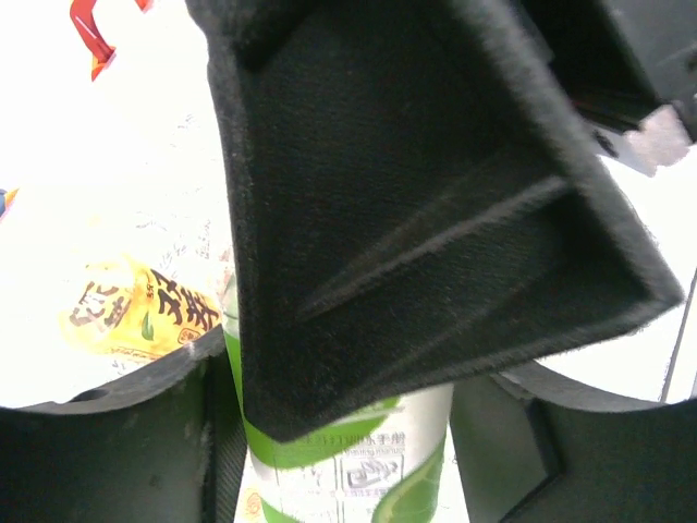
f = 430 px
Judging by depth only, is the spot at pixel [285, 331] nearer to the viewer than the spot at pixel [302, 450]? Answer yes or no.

yes

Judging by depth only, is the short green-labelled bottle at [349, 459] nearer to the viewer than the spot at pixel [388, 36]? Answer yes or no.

no

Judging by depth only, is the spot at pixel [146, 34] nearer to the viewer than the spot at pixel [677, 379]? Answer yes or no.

no

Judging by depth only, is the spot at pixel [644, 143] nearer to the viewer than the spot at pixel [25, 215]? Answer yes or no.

yes

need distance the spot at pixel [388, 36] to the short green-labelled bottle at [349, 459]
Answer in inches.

3.3 in

